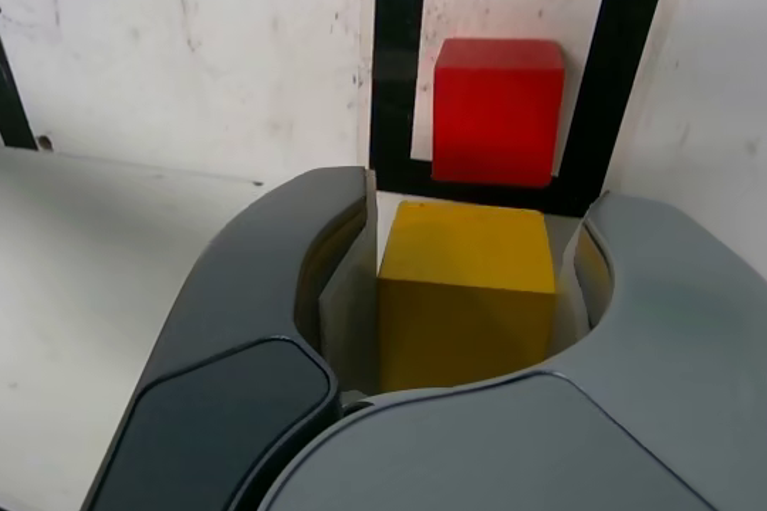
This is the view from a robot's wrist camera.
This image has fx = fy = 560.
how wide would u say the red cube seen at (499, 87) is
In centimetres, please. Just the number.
3.9
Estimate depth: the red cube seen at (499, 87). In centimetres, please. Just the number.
17.3
